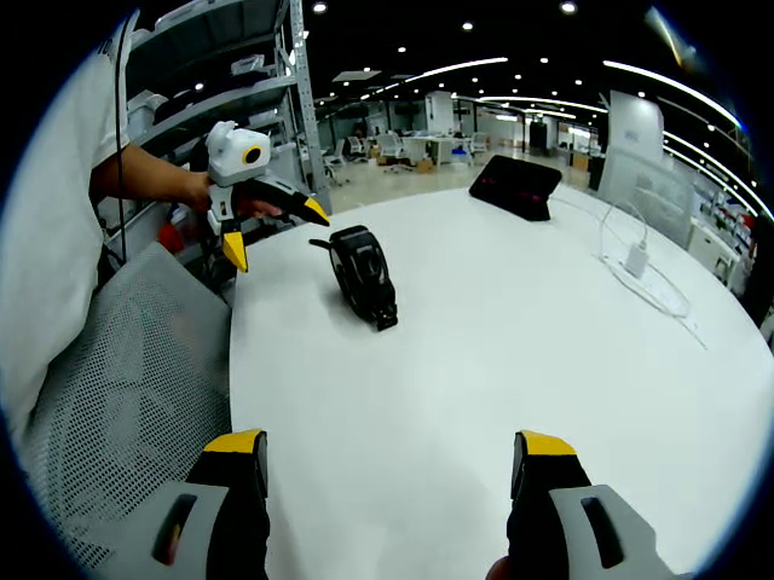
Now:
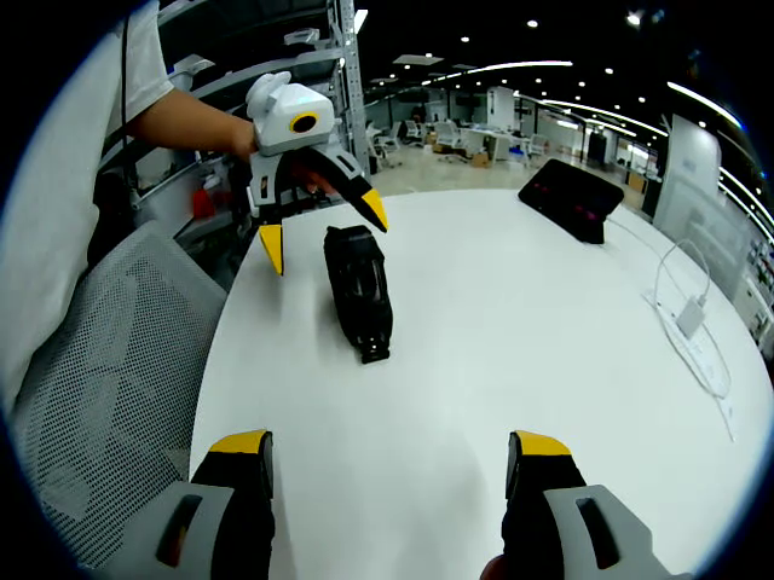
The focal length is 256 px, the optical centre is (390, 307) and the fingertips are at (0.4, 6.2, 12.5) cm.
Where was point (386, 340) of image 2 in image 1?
[393, 310]
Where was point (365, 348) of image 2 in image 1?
[378, 319]
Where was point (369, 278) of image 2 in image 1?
[376, 260]
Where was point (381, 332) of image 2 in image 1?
[388, 305]
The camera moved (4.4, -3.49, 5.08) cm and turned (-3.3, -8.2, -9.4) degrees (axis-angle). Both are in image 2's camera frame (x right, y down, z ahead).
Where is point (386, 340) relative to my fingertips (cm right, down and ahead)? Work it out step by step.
In image 1: (393, 310)
Lens distortion: small
Without the rotation = (393, 310) rotated by (3.3, 8.2, 9.4) degrees = (430, 299)
Disparity in x = 430 - 386 = 44 px
Pixels from centre = 430 - 390 = 40 px
Depth = (focal length · move right - pixels from centre · move ahead) / disparity = (256 · 4.4 - 40 · 5.08) / 44 = (1126.4 - 203.2) / 44 = 923.2 / 44 = 21.0 cm
Right of the camera = (x - centre x) · depth / focal length = (386 - 390) · 21.0 / 256 = -0.3 cm
Down from the camera = (y - centre y) · depth / focal length = (340 - 307) · 21.0 / 256 = 2.7 cm
From the fingertips = (right, down, depth) - fingertips = (-0.3, 2.7, 21.0) - (0.4, 6.2, 12.5) = (-0.7, -3.5, 8.5) cm
If I closed now, would that point be between the fingertips? no
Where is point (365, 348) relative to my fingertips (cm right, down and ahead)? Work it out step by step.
In image 1: (378, 319)
Lens distortion: small
Without the rotation = (378, 319) rotated by (3.3, 8.2, 9.4) degrees = (414, 305)
Disparity in x = 414 - 365 = 49 px
Pixels from centre = 414 - 390 = 24 px
Depth = (focal length · move right - pixels from centre · move ahead) / disparity = (256 · 4.4 - 24 · 5.08) / 49 = (1126.4 - 121.92) / 49 = 1004.48 / 49 = 20.5 cm
Right of the camera = (x - centre x) · depth / focal length = (365 - 390) · 20.5 / 256 = -2.0 cm
Down from the camera = (y - centre y) · depth / focal length = (348 - 307) · 20.5 / 256 = 3.3 cm
From the fingertips = (right, down, depth) - fingertips = (-2.0, 3.3, 20.5) - (0.4, 6.2, 12.5) = (-2.4, -2.9, 8.0) cm
If I closed now, would that point be between the fingertips? no
